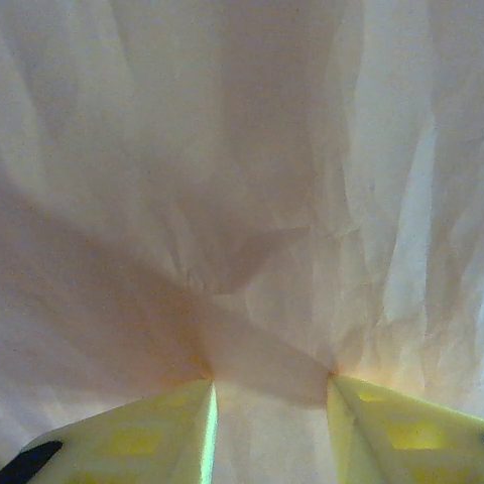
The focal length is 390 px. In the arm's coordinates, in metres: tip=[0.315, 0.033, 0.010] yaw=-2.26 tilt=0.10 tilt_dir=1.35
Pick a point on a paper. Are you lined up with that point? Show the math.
Paper: at (273, 202)
Going straight down, the gripper lands at: (273, 392)
Gap right in the image ~ 0.001 m
Gap up in the image ~ 0.049 m
Image right, in the arm's axes = (cos(yaw), sin(yaw)) = (cos(-2.26), sin(-2.26)) = (-0.636, -0.772)
Image up, in the arm's axes = (-sin(yaw), cos(yaw)) = (0.772, -0.636)
Move = gap right * image right + gap up * image up = 0.001 * (-0.636, -0.772) + 0.049 * (0.772, -0.636) = (0.037, -0.032) m
New position = tip + move = (0.315, 0.033) + (0.037, -0.032) = (0.352, 0.001) m
Distance to move = sqrt(0.037**2 + (-0.032)**2) = 0.049 m
Lined up (within 0.02 m)? 0.049 >= 0.02, so no
